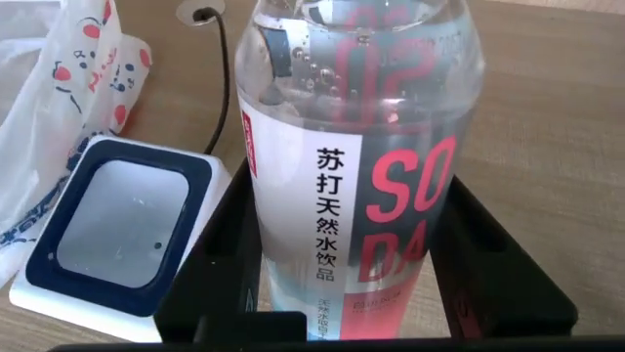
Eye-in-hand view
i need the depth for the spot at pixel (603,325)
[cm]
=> Around 20.0 cm
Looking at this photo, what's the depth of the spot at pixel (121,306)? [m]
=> Around 0.158 m
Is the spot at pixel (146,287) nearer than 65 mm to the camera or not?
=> Nope
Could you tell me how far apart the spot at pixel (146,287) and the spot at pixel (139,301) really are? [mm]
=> Around 7 mm
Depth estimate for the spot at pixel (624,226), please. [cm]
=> Around 22.6 cm
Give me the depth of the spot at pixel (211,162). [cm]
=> Around 18.8 cm
